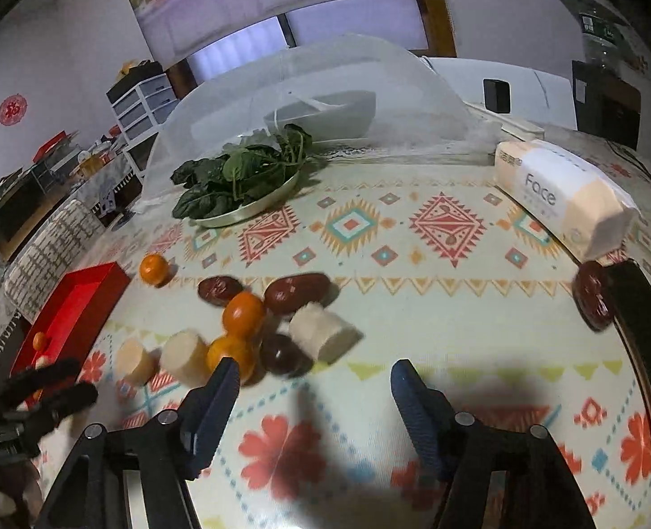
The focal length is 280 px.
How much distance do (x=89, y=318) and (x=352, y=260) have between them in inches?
12.27

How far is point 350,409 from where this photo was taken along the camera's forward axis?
14.0 centimetres

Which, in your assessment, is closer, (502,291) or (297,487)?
(297,487)

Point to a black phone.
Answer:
(646, 331)

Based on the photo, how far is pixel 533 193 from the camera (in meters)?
0.193

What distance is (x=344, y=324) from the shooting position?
157 mm

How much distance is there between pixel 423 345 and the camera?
6.18 inches

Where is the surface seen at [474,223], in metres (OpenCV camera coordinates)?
(0.136, -0.040, 0.226)

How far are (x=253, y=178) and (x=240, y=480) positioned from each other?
0.938ft

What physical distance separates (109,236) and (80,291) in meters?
0.197

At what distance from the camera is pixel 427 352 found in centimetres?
15.3

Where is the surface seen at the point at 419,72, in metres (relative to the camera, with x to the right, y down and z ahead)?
(0.129, -0.263, 0.292)

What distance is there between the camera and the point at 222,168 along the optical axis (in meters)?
0.319

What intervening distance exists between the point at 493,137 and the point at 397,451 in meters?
0.334

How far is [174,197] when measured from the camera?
48.3cm

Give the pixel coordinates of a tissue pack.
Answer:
(561, 196)

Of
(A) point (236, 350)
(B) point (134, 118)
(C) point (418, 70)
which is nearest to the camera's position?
(A) point (236, 350)

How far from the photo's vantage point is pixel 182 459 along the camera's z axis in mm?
56

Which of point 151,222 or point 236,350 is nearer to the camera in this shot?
point 236,350
